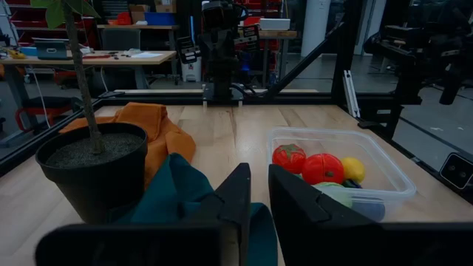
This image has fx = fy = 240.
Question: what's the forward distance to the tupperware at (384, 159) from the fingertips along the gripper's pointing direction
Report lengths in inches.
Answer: About 7.8 in.

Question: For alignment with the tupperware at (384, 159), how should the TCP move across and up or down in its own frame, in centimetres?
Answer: The gripper should go 18.9 cm right and 8.6 cm down.

